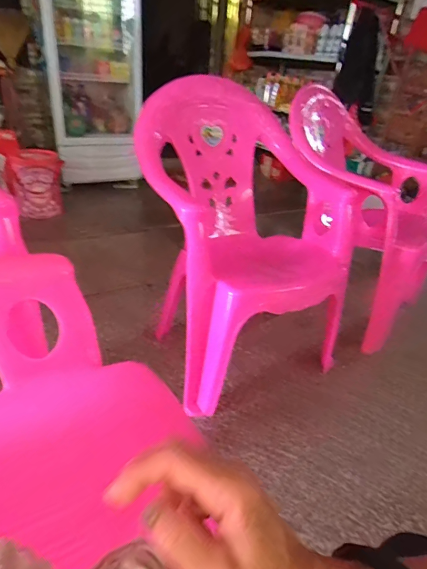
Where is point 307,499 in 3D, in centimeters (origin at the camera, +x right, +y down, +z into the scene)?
(22.9, 52.6, 97.9)

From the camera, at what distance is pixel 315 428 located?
1.19 metres

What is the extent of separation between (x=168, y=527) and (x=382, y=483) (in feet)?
3.35

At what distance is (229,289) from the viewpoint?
104.3 cm

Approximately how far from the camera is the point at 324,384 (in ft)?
4.40

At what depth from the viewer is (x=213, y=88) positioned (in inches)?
53.00

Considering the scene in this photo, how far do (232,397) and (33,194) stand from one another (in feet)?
6.16

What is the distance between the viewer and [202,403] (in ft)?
3.84

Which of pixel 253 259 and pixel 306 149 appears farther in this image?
pixel 306 149

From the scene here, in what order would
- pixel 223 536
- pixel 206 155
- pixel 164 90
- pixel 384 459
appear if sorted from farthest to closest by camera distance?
pixel 206 155, pixel 164 90, pixel 384 459, pixel 223 536

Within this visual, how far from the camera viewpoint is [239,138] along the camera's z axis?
140.4 centimetres

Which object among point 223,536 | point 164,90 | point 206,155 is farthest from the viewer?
point 206,155

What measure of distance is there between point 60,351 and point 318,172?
3.368 ft

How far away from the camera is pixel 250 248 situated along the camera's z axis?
1.25m

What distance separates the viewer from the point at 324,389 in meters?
1.33

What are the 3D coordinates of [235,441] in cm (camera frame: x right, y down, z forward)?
(6.2, 43.6, 111.2)

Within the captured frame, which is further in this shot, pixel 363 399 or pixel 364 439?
pixel 363 399

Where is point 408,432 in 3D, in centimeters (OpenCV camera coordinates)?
(59.2, 44.8, 121.4)

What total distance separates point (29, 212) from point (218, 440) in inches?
77.53

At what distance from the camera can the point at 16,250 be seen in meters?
0.91

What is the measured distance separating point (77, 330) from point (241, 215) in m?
0.81

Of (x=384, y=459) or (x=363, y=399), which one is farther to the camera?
(x=363, y=399)

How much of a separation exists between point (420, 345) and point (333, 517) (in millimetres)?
869
